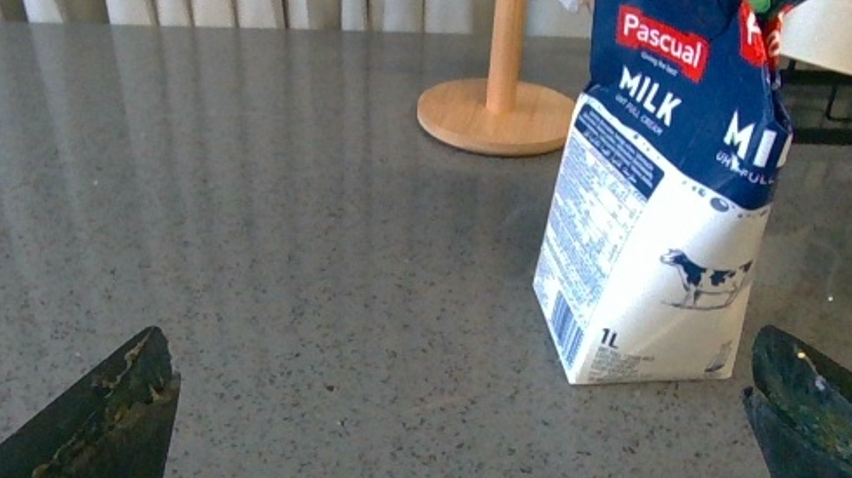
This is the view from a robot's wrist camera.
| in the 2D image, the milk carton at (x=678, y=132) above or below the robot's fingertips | Above |
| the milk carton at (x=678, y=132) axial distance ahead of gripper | 0.151 metres |
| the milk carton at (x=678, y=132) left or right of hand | Right |
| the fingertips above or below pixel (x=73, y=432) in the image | Above |
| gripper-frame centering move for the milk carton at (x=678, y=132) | Right: 0.097 metres / down: 0.038 metres |
